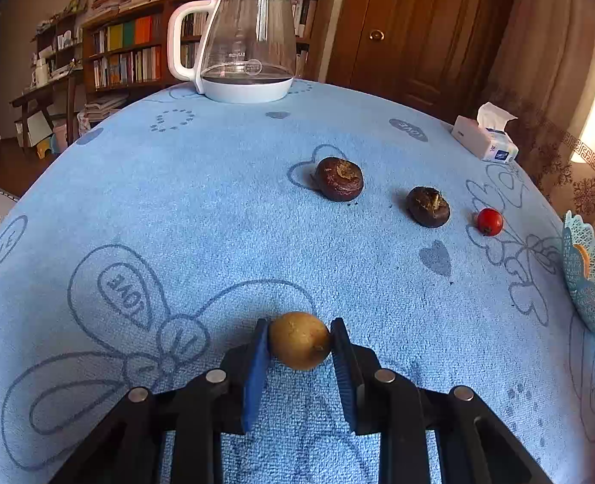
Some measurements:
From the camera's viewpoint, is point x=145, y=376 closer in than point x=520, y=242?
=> Yes
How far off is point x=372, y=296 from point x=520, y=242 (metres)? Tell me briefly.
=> Looks like 0.222 m.
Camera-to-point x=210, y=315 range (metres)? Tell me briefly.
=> Roughly 0.126 m.
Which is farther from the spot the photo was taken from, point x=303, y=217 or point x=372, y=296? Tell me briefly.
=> That would be point x=303, y=217.
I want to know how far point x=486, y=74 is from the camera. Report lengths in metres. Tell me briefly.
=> 0.898 m or so.
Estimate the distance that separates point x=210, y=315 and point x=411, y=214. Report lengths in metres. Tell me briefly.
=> Around 0.178 m.
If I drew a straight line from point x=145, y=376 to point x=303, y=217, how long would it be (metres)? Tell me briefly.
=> I get 0.142 m.
